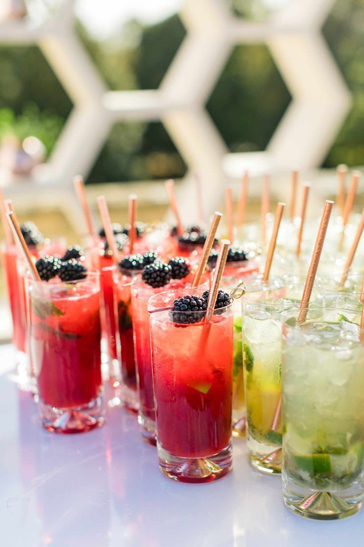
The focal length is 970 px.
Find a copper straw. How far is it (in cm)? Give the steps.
Pixel: (315, 259)
Edge pixels: (299, 322), (329, 200)
Size in pixels = sqrt((329 - 299)^2 + (322 - 200)^2) = 126 px
Physical size: about 9.3 cm
Distance = focal length * physical size / size in pixels = 970 * 9.3 / 126 = 71.6 cm
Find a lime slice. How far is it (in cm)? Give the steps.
Pixel: (314, 463)
Edge pixels: (293, 459), (332, 466)
Size in pixels = sqrt((332 - 293)^2 + (466 - 459)^2) = 40 px
Physical size: about 2.9 cm
Distance = focal length * physical size / size in pixels = 970 * 2.9 / 40 = 70.3 cm
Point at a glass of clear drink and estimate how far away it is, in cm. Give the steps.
Pixel: (266, 366)
Edge pixels: (259, 469), (273, 280)
Size in pixels = sqrt((273 - 259)^2 + (469 - 280)^2) = 190 px
Physical size: about 14.9 cm
Distance = focal length * physical size / size in pixels = 970 * 14.9 / 190 = 76.1 cm
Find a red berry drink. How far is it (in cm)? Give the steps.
Pixel: (193, 385)
Edge pixels: (184, 289), (198, 480)
Size in pixels = sqrt((198 - 184)^2 + (480 - 289)^2) = 192 px
Physical size: about 14.9 cm
Distance = focal length * physical size / size in pixels = 970 * 14.9 / 192 = 75.3 cm
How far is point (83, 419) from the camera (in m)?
0.862
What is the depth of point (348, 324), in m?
0.722
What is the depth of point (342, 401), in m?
0.696
